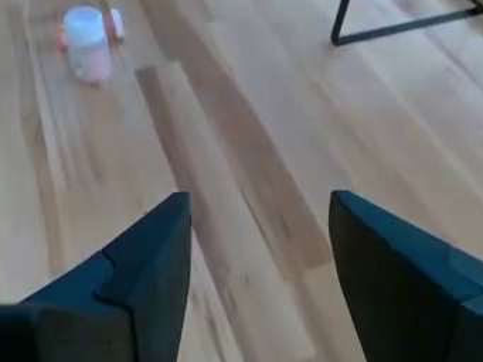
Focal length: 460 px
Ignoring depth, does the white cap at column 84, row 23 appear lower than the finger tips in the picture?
No.
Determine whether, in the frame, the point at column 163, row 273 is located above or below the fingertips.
The point at column 163, row 273 appears below the fingertips in the frame.
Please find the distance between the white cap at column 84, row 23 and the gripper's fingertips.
Measured from the fingertips, the white cap at column 84, row 23 is 31.6 cm away.
